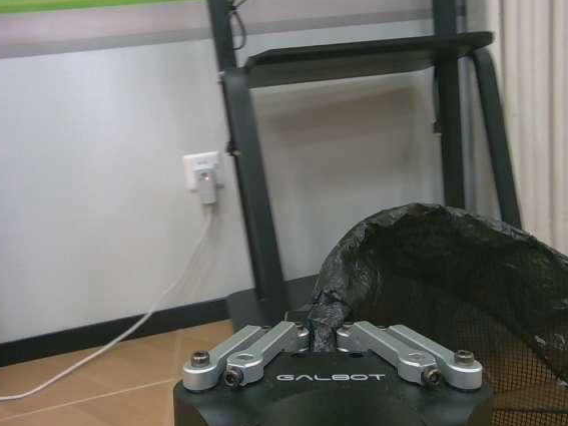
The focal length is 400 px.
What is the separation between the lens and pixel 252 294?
96.7 centimetres

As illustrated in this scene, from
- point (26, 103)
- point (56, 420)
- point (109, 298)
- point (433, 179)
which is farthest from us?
point (433, 179)

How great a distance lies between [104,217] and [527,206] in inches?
41.58

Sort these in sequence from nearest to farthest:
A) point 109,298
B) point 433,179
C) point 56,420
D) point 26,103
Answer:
1. point 56,420
2. point 26,103
3. point 109,298
4. point 433,179

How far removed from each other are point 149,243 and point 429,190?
0.76 m

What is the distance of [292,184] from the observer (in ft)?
3.37

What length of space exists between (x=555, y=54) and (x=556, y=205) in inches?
14.90

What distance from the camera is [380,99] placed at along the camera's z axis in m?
1.03

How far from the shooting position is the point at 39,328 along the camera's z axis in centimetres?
97.0

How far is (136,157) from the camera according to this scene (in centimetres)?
95.1

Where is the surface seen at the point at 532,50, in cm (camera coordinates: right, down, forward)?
(59.6, -38.9, 93.4)

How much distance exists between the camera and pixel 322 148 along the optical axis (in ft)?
3.37

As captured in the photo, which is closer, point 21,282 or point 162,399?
point 162,399

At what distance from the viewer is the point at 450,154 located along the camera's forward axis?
972 millimetres

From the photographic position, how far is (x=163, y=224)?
985 millimetres

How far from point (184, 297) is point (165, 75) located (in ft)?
1.78

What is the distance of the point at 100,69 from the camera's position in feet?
2.98

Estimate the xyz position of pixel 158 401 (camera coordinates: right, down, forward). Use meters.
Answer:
(-0.238, 0.359, 0.742)

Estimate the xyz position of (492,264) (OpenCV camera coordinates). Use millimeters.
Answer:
(137, 34, 253)

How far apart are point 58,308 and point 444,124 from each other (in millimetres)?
1048

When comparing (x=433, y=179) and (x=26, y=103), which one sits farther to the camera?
(x=433, y=179)

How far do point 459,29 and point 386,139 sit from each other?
0.35 metres

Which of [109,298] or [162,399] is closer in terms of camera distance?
[162,399]
